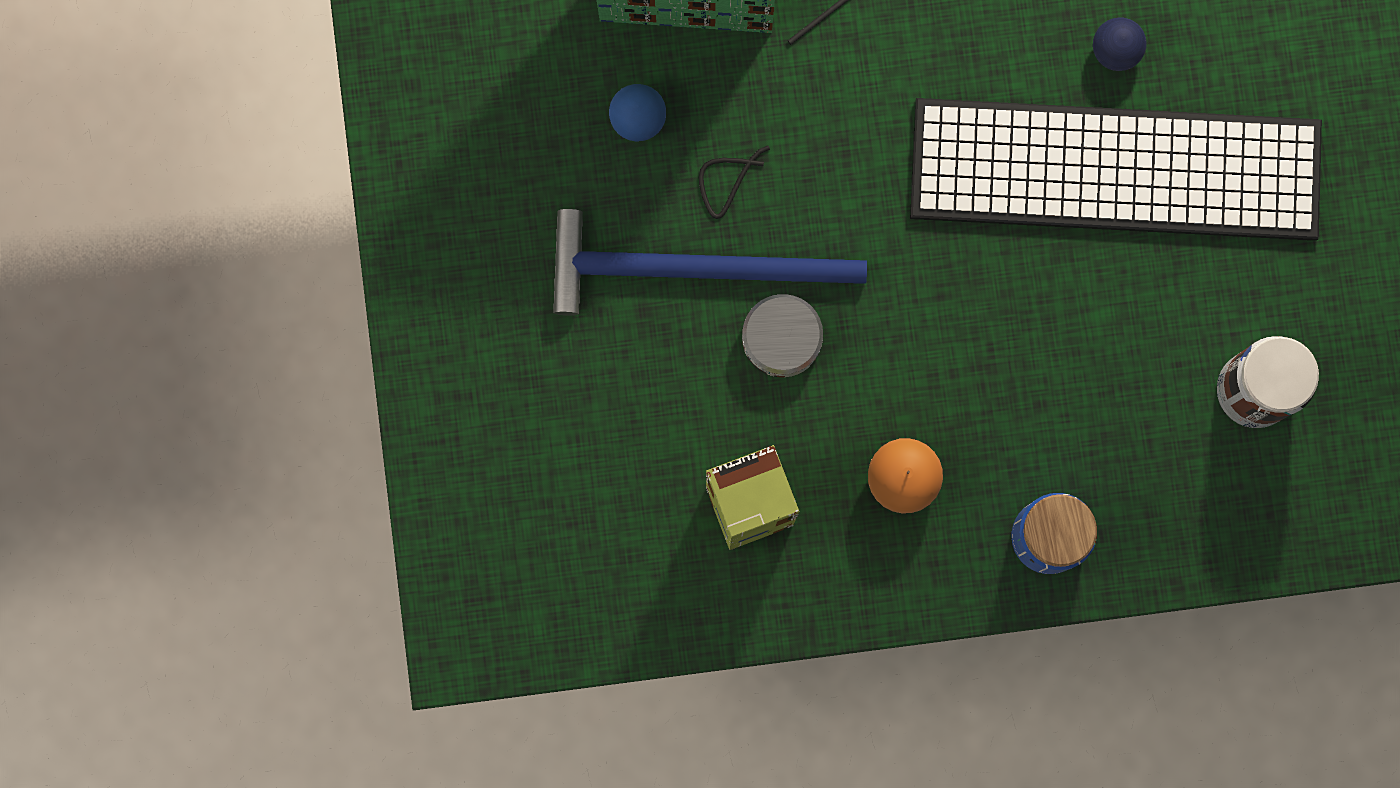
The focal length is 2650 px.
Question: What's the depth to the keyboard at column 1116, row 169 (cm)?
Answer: 283 cm

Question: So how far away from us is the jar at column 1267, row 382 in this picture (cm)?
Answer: 268 cm

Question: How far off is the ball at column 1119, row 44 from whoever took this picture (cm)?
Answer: 280 cm

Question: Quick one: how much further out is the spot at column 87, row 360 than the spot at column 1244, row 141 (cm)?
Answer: 63 cm

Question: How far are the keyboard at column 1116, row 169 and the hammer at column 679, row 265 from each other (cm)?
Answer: 48 cm

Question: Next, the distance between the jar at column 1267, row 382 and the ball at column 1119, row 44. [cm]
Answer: 40 cm

